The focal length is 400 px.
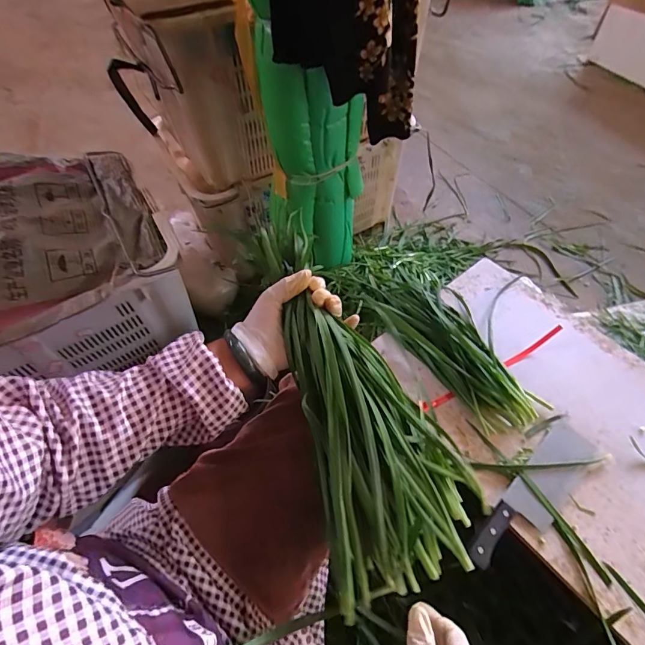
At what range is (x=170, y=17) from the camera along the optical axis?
61.7 cm

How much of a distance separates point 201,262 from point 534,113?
1.505 m

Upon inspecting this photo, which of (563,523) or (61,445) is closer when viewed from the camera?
(61,445)

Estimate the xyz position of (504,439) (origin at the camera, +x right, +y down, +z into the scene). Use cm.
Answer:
(28.8, 18.6, 63.8)

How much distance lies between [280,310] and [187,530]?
260mm

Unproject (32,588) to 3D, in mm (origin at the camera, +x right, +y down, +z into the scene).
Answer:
(-159, 146, 221)

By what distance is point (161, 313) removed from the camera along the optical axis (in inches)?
34.33

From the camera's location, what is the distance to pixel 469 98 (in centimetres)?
166.8

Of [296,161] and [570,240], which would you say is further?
[570,240]

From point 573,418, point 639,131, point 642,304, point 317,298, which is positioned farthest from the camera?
point 639,131

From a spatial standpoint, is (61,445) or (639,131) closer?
(61,445)

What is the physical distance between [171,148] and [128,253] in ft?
1.461

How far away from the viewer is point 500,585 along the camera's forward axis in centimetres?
64.1

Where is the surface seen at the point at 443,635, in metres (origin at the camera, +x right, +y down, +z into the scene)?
(0.108, 0.280, 0.360)

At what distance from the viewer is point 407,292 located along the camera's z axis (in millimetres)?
785

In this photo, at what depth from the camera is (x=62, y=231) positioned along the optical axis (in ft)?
2.700

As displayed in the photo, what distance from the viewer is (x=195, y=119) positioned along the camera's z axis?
2.544ft

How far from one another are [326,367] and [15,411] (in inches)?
11.19

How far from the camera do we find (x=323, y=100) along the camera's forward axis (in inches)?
24.85

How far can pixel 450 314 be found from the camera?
0.753 meters

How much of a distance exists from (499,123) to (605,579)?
157.3 cm

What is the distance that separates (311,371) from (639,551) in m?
0.531

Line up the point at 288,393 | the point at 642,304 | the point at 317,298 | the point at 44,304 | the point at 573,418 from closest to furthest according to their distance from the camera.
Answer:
the point at 317,298, the point at 288,393, the point at 573,418, the point at 44,304, the point at 642,304
